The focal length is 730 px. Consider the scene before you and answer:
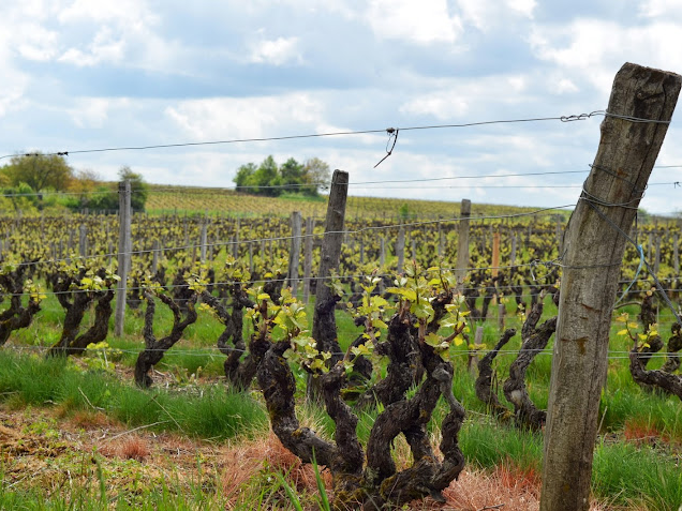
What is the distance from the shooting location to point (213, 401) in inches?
216

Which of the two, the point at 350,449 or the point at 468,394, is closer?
the point at 350,449

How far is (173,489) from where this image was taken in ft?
13.0

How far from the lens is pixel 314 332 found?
6.21m

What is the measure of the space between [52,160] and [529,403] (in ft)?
242

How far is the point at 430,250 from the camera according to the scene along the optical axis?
27899mm

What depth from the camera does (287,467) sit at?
175 inches

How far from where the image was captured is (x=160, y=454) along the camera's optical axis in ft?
16.3

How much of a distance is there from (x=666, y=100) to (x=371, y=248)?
25924mm

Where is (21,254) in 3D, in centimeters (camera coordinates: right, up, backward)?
(-1001, 3, -2307)

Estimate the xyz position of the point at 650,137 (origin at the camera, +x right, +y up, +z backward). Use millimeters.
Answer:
(1346, 513, -3137)

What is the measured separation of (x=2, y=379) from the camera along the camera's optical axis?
22.6 feet

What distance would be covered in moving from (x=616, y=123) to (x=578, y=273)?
2.21ft

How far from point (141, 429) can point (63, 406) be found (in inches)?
36.8

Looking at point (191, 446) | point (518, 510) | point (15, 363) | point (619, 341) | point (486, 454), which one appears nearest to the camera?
point (518, 510)

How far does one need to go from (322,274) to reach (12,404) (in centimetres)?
305

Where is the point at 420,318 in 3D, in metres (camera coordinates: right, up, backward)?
(0.40, -0.31, -3.59)

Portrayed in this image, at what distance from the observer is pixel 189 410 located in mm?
5535

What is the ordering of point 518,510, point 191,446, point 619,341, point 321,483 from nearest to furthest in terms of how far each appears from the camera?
point 321,483 → point 518,510 → point 191,446 → point 619,341

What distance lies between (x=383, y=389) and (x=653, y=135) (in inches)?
70.8

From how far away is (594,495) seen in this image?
160 inches

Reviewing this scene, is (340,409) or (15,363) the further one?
(15,363)

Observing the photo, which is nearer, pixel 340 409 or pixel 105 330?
pixel 340 409
